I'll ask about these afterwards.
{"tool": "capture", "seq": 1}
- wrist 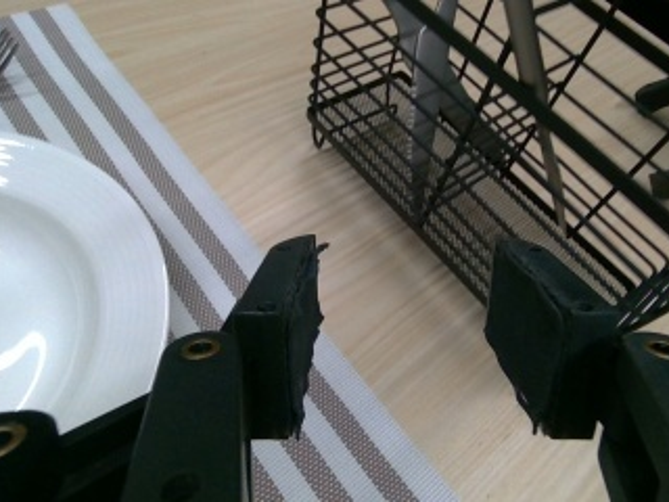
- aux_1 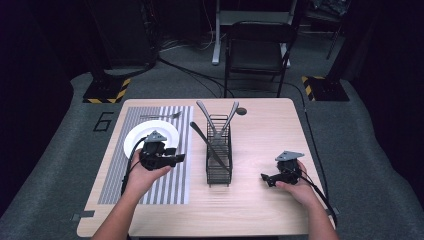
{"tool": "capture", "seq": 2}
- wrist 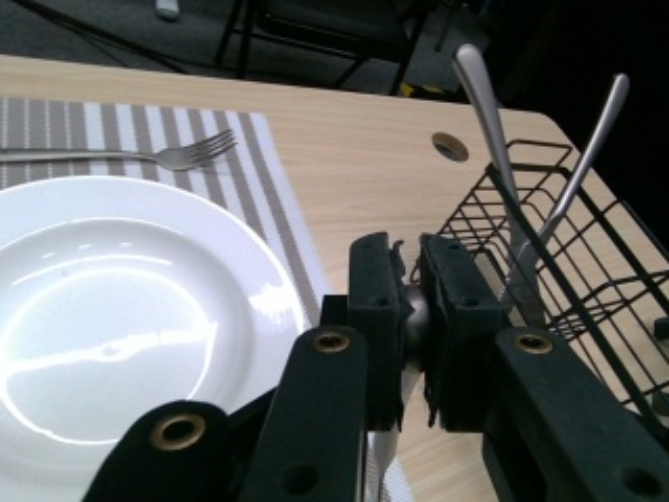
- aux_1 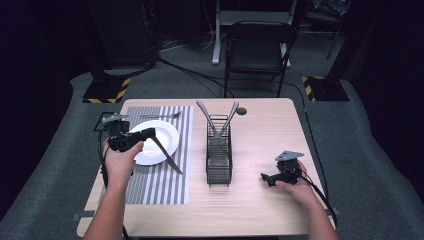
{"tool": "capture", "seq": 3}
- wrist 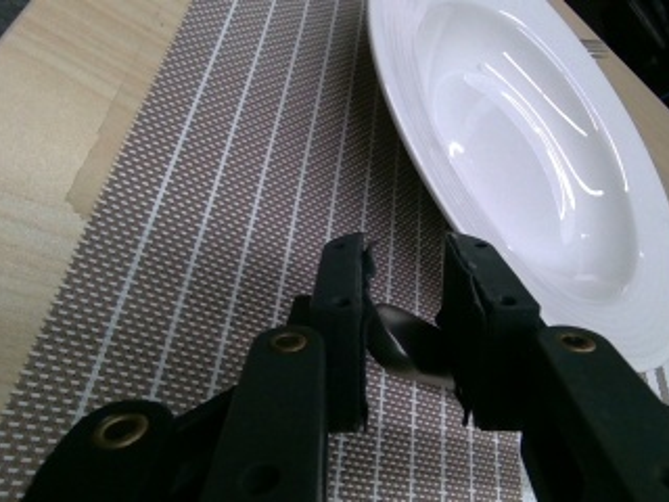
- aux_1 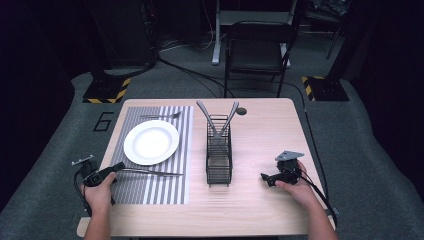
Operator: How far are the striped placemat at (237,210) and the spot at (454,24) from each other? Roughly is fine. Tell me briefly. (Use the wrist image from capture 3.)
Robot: About 15 cm, straight-line.
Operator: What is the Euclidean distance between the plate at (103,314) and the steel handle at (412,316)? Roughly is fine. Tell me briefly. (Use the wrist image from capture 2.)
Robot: 24 cm
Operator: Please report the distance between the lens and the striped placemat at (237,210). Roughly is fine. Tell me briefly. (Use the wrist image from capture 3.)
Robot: Estimated at 13 cm.
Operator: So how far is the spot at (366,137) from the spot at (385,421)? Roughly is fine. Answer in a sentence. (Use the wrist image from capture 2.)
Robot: That's roughly 43 cm.
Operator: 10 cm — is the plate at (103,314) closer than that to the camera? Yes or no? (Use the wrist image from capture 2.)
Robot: no
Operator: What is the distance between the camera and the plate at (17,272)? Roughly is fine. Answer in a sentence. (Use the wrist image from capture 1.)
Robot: That's 23 cm.
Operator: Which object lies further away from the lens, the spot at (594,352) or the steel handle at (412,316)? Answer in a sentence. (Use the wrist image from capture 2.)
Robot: It's the spot at (594,352).
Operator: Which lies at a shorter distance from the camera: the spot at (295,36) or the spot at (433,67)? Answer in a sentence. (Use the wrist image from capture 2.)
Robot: The nearer one is the spot at (295,36).
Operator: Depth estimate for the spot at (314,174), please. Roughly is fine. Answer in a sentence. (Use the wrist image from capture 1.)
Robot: That's 29 cm.
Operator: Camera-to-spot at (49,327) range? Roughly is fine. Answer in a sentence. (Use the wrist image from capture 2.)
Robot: It's 27 cm away.
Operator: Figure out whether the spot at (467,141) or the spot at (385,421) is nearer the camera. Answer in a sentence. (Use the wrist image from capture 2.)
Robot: The spot at (385,421) is nearer the lens.
